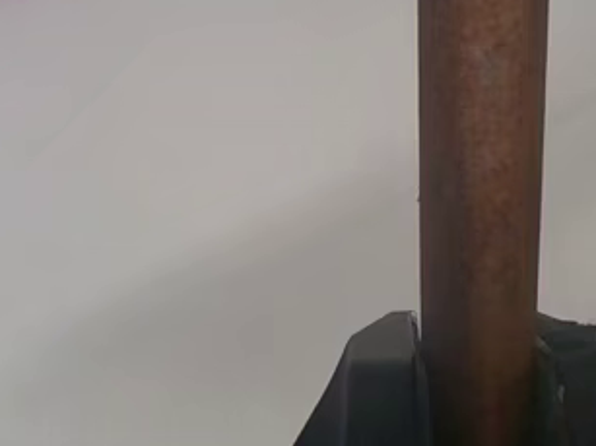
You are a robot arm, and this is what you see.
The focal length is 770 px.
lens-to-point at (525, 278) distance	3 in
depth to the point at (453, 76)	3 in
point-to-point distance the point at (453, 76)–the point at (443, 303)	1 in
